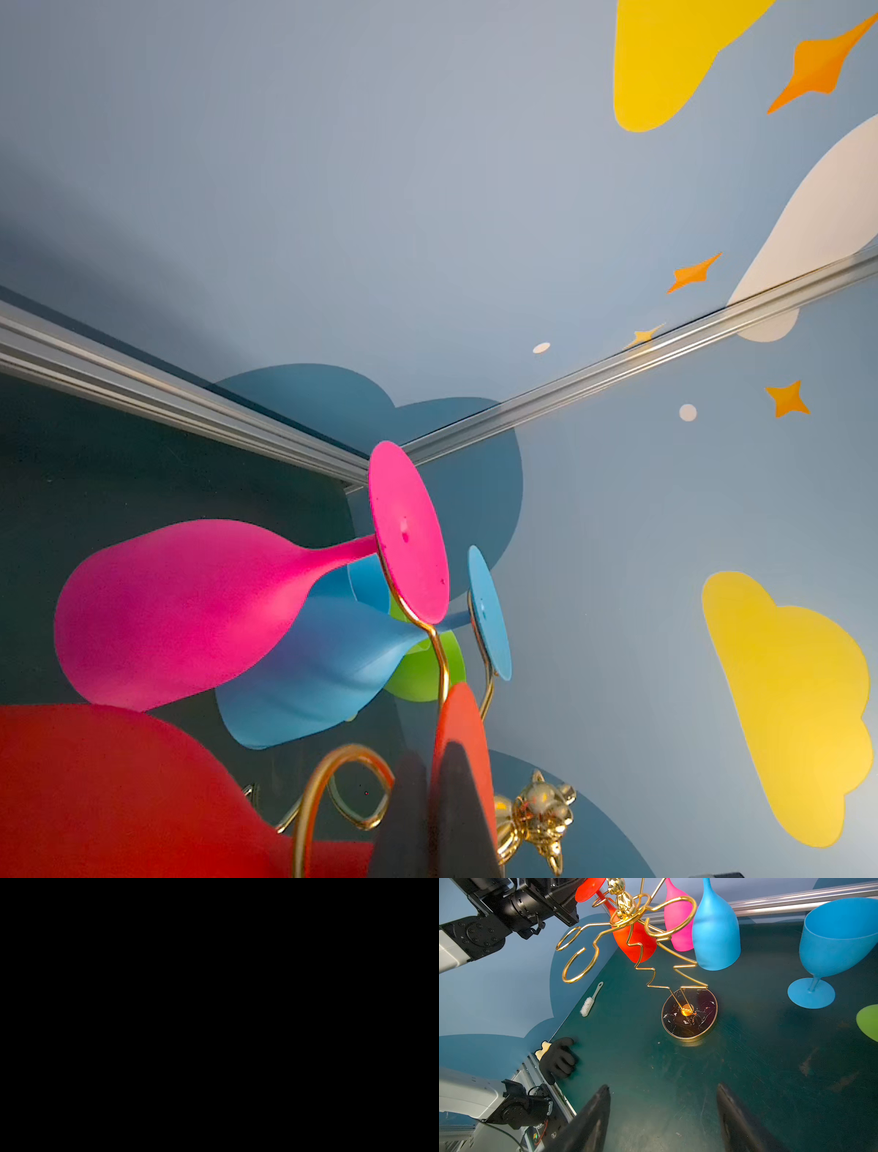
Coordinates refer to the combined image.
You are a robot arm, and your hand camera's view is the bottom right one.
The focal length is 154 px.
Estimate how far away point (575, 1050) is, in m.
0.570
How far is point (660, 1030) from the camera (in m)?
0.451
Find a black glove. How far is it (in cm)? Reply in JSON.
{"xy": [557, 1058], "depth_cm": 53.5}
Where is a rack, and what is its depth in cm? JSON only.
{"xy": [688, 1020], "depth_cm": 40.4}
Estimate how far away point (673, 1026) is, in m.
0.416
